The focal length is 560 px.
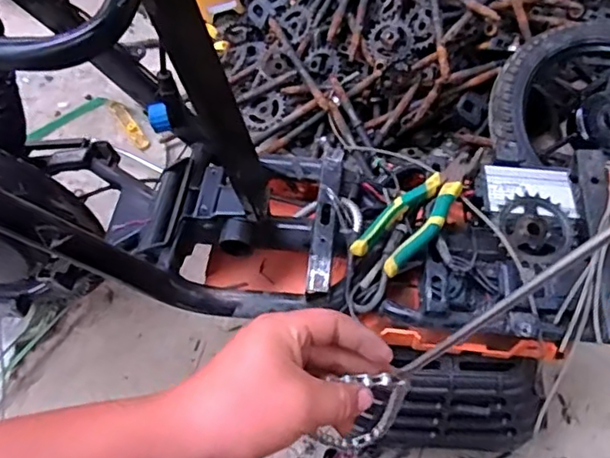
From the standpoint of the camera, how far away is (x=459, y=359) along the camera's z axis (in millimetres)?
621

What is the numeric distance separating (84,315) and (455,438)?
60.5 cm

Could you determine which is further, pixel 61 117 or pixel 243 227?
pixel 61 117

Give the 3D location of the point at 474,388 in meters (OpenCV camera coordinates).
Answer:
(0.187, 0.175, 0.621)

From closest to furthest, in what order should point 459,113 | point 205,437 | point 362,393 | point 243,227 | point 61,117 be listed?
point 205,437, point 362,393, point 243,227, point 459,113, point 61,117

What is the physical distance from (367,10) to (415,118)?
10.00 inches

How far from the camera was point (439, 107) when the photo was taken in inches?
41.25

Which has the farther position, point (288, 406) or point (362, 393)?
point (362, 393)

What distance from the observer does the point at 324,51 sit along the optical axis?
1.10 meters

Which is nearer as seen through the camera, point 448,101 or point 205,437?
point 205,437

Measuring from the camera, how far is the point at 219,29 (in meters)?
1.29

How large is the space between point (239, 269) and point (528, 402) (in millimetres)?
372

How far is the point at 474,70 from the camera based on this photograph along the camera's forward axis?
1021 millimetres

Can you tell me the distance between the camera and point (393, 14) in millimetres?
1073

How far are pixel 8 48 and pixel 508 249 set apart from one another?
0.48 m

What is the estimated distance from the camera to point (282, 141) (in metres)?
1.04

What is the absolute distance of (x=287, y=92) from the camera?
1085 millimetres

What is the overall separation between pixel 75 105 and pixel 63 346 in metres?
0.53

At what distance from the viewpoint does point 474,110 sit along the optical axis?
102.9 centimetres

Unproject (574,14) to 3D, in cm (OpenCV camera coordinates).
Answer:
(53.8, -42.9, 109.8)

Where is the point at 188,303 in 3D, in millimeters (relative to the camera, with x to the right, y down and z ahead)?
(-122, 78, 595)

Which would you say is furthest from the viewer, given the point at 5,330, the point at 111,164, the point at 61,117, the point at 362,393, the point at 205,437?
the point at 61,117

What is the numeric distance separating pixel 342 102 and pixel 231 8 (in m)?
0.44
